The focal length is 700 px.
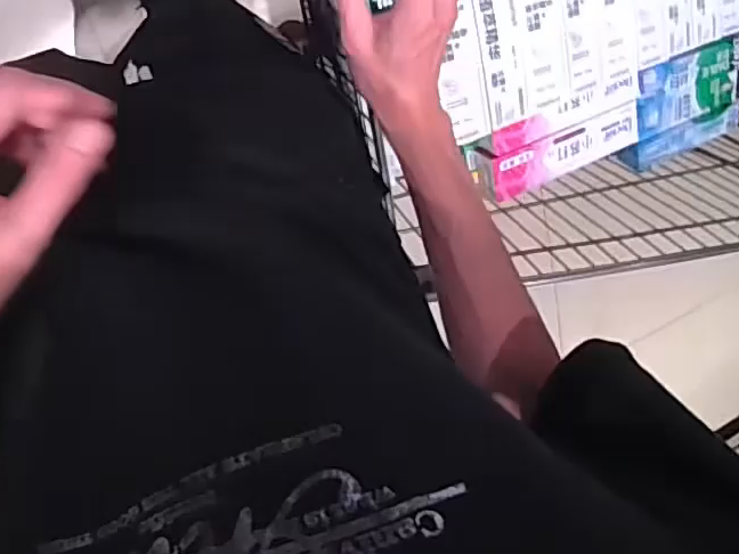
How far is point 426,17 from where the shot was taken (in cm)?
39.6

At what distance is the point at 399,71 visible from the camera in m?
0.421

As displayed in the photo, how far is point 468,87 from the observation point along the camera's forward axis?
681 millimetres

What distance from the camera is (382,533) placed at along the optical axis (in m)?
0.206

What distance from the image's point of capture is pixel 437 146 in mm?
450

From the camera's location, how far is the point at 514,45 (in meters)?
0.678

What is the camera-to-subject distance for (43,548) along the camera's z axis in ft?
0.709

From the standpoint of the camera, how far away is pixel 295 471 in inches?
8.71

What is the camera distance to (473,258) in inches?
17.80
